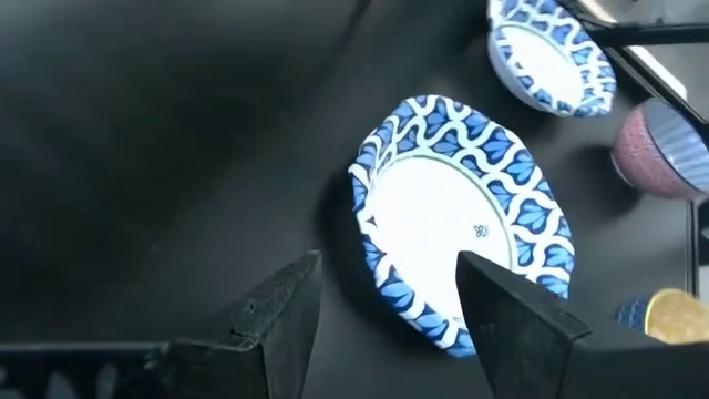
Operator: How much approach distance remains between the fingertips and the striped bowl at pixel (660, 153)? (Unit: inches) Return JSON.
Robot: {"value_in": 10.8}
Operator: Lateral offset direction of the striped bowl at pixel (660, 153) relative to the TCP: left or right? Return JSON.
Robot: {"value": "right"}
